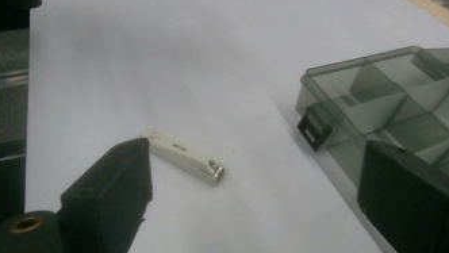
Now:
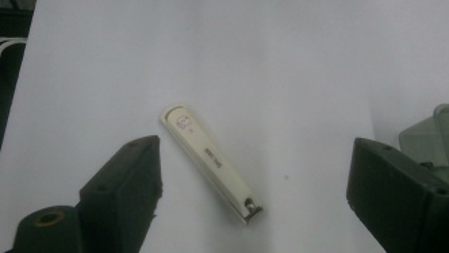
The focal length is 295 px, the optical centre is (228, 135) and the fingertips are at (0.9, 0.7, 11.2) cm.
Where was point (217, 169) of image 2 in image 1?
[184, 152]
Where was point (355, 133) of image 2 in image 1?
[268, 115]
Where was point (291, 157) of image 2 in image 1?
[232, 138]
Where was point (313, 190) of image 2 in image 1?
[255, 153]
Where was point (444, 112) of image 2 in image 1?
[305, 79]
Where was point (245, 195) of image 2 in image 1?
[208, 159]
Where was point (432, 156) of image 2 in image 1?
[315, 113]
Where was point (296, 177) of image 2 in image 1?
[241, 150]
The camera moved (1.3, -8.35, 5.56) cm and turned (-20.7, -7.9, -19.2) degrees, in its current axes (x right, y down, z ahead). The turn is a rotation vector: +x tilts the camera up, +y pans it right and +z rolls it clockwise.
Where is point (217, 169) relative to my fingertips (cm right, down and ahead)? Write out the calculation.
Match in image 1: (184, 152)
Lens distortion: small
Without the rotation = (184, 152) rotated by (20.7, 7.9, 19.2) degrees = (239, 35)
Parallax in y = 35 − 169 = -134 px
Pixels from centre = 35 − 135 = -100 px
Depth = (focal length × move down − pixels from centre × move ahead) ÷ parallax = (295 × (-8.35) − (-100) × 5.56) ÷ (-134) = (-2463.25 − (-556)) ÷ (-134) = -1907.25 ÷ (-134) = 14.2 cm
Right of the camera = (x − centre x) × depth ÷ focal length = (217 − 228) × 14.2 ÷ 295 = -0.5 cm
Down from the camera = (y − centre y) × depth ÷ focal length = (169 − 135) × 14.2 ÷ 295 = 1.6 cm
Offset = (right, down, depth) − fingertips = (-0.5, 1.6, 14.2) − (0.9, 0.7, 11.2) = (-1.4, 0.9, 3.0) cm
Between the fingers? no
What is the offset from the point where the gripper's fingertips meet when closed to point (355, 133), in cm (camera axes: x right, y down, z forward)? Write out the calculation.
Match in image 1: (268, 115)
Lens distortion: small
Without the rotation = (268, 115) rotated by (20.7, 7.9, 19.2) degrees = (340, 24)
Parallax in y = 24 − 133 = -109 px
Pixels from centre = 24 − 135 = -111 px
Depth = (focal length × move down − pixels from centre × move ahead) ÷ parallax = (295 × (-8.35) − (-111) × 5.56) ÷ (-109) = (-2463.25 − (-617.16)) ÷ (-109) = -1846.09 ÷ (-109) = 16.9 cm
Right of the camera = (x − centre x) × depth ÷ focal length = (355 − 228) × 16.9 ÷ 295 = 7.3 cm
Down from the camera = (y − centre y) × depth ÷ focal length = (133 − 135) × 16.9 ÷ 295 = -0.1 cm
Offset = (right, down, depth) − fingertips = (7.3, -0.1, 16.9) − (0.9, 0.7, 11.2) = (6.4, -0.8, 5.7) cm
Between the fingers? no
